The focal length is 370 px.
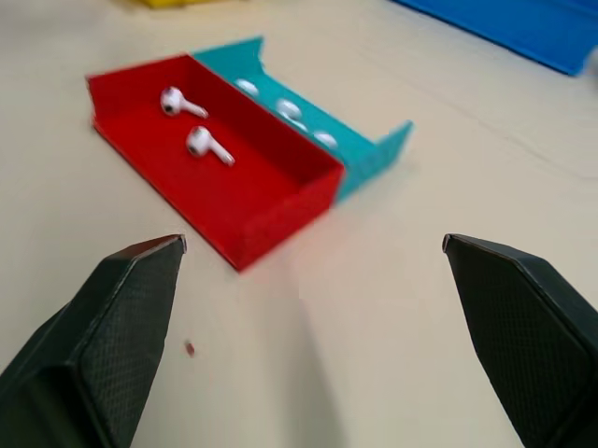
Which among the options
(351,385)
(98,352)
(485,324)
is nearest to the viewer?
(98,352)

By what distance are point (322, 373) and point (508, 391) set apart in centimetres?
9.8

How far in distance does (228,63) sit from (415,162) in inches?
6.63

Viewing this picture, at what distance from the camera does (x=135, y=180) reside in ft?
0.723

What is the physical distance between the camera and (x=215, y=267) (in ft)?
0.621

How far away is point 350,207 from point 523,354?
17.3 centimetres

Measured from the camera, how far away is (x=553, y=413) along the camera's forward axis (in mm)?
61

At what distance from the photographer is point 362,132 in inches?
11.82

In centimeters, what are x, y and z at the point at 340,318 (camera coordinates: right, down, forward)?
(2.2, 4.6, 18.0)

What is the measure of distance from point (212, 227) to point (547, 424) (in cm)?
17.3

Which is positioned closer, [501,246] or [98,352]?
[98,352]

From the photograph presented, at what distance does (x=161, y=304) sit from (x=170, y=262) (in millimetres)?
11

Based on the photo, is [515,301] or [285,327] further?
[285,327]

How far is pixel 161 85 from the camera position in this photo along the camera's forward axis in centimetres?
26.3

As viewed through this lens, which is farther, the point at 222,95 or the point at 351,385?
the point at 222,95

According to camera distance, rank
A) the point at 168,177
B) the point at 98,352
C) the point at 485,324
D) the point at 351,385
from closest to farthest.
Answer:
the point at 98,352, the point at 485,324, the point at 351,385, the point at 168,177

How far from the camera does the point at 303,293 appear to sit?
0.187 metres

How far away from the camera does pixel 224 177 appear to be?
0.235 metres

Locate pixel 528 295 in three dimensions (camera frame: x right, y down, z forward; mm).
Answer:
(43, 13, 68)

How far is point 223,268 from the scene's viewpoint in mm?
190

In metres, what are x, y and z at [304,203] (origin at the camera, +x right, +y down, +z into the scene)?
(0.005, -0.011, 0.200)

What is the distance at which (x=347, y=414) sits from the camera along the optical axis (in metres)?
0.149

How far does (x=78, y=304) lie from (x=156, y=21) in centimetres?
40.0
